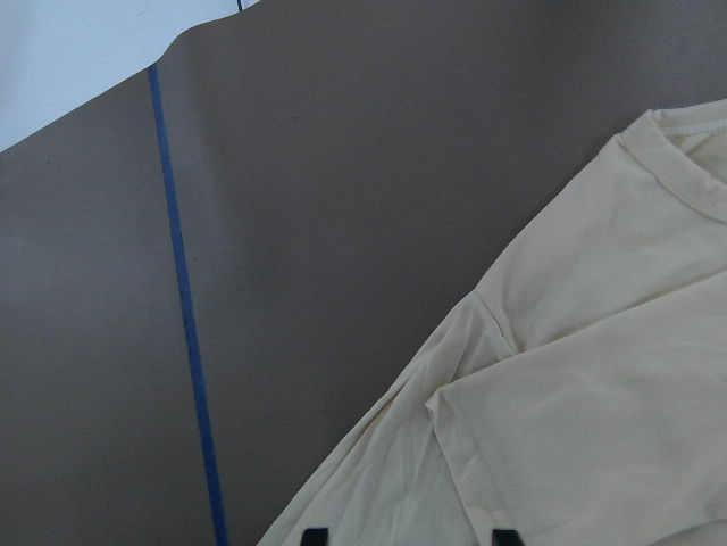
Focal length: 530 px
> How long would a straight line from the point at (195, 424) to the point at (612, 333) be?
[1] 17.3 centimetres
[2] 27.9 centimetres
[2] 27.9 centimetres
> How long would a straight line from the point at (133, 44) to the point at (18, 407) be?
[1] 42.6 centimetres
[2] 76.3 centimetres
[1] 42.6 centimetres
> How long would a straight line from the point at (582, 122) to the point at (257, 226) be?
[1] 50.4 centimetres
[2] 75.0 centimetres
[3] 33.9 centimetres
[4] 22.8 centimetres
[4] 22.8 centimetres
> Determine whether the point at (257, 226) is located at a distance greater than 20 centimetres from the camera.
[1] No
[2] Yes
[2] Yes
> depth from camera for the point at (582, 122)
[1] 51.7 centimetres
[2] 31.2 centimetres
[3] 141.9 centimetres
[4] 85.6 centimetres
[2] 31.2 centimetres
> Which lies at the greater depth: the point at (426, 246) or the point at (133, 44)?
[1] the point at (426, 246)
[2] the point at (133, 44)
[2] the point at (133, 44)
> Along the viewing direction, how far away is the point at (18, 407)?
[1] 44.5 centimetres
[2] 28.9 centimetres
[1] 44.5 centimetres
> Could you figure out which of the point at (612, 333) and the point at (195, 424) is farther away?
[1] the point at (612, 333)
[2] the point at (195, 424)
[2] the point at (195, 424)
